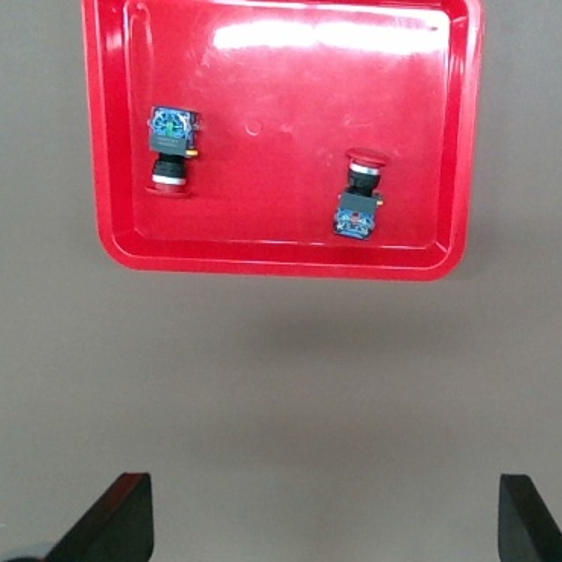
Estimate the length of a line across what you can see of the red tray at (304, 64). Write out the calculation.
Real span ≈ 33.3 cm
Opposite edges: (90, 110), (474, 128)
Span in the image = sqrt((474 - 90)^2 + (128 - 110)^2) = 384 px
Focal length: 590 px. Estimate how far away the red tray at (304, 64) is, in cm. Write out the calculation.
Distance = focal length * real span / span in the image = 590 * 33.3 / 384 = 51.2 cm
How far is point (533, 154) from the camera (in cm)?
54.5
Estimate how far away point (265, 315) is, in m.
0.579
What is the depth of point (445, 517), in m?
0.637
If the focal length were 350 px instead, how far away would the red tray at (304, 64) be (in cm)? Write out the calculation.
Distance = focal length * real span / span in the image = 350 * 33.3 / 384 = 30.4 cm
